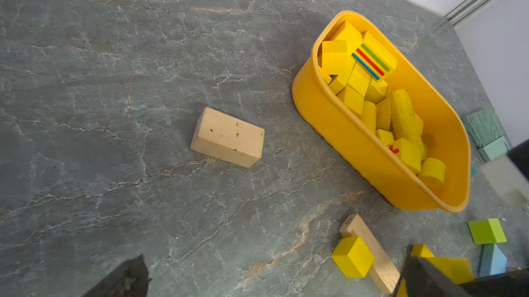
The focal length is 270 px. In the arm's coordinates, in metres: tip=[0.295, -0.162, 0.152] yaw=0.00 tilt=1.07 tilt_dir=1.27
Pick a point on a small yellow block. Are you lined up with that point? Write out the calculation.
Small yellow block: at (431, 174)
Going straight down, the gripper lands at: (180, 281)
Error right in the picture ≈ 0.271 m
Error up in the picture ≈ 0.107 m
Picture right, in the arm's axes = (cos(yaw), sin(yaw)) = (cos(0.00), sin(0.00)) = (1.000, 0.000)
Picture up, in the arm's axes = (-sin(yaw), cos(yaw)) = (0.000, 1.000)
Move = error right × picture right + error up × picture up = 0.271 × (1.000, 0.000) + 0.107 × (0.000, 1.000) = (0.271, 0.107) m
Goal = tip + move = (0.295, -0.162) + (0.271, 0.107) = (0.566, -0.055) m
Distance to move = √(0.271² + 0.107²) = 0.291 m
Lined up (within 0.02 m)? 0.291 ≥ 0.02, so no
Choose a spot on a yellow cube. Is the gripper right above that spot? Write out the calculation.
Yellow cube: at (352, 256)
Going straight down, the gripper lands at: (180, 281)
Error right in the picture ≈ 0.149 m
Error up in the picture ≈ 0.019 m
Picture right, in the arm's axes = (cos(yaw), sin(yaw)) = (cos(0.00), sin(0.00)) = (1.000, 0.000)
Picture up, in the arm's axes = (-sin(yaw), cos(yaw)) = (0.000, 1.000)
Move = error right × picture right + error up × picture up = 0.149 × (1.000, 0.000) + 0.019 × (0.000, 1.000) = (0.149, 0.019) m
Goal = tip + move = (0.295, -0.162) + (0.149, 0.019) = (0.444, -0.143) m
Distance to move = √(0.149² + 0.019²) = 0.150 m
Lined up (within 0.02 m)? 0.150 ≥ 0.02, so no
